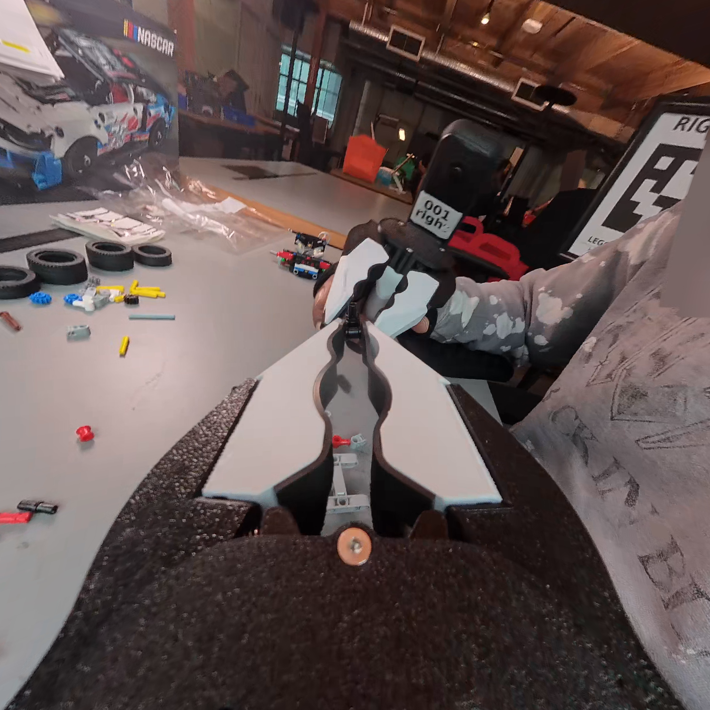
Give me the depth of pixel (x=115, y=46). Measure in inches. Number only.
17.2

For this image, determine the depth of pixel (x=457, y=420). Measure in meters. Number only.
0.082

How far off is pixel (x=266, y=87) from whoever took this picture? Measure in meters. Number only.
4.301

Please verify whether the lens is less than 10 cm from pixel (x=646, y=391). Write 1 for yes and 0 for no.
0

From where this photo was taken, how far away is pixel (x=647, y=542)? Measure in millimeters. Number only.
190

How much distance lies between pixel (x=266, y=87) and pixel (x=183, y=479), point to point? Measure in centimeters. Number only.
588.7

